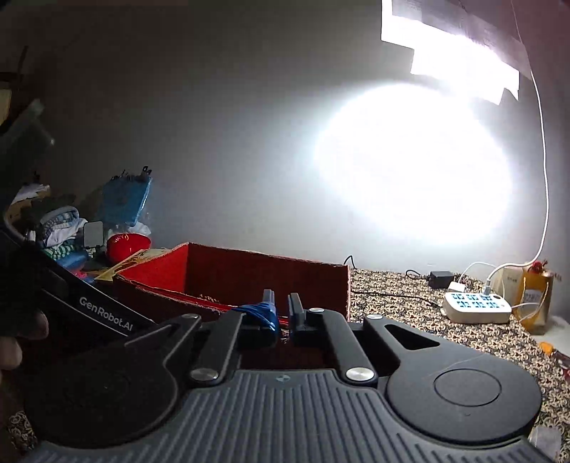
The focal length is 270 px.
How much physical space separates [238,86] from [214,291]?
632 millimetres

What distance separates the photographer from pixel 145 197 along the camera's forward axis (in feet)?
2.622

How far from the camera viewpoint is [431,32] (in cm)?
36.2

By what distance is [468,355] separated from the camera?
0.055 metres

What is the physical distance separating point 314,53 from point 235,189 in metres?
0.490

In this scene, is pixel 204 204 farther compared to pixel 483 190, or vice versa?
pixel 204 204

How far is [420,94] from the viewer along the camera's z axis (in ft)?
2.004

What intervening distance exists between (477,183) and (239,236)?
0.749 metres

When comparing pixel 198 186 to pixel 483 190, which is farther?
pixel 198 186

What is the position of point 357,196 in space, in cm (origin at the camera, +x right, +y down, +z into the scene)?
(20.2, -10.4, 71.4)

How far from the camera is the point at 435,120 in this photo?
615mm

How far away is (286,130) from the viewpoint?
72.8cm

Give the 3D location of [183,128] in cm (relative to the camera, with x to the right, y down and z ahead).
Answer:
(-34.2, -35.3, 79.9)

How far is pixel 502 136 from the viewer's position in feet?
1.836

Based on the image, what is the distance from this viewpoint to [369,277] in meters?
0.678

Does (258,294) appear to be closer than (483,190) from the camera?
Yes

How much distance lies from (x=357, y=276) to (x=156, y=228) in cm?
69.2

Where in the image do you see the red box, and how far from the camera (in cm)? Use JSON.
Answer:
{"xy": [249, 271], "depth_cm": 43.2}
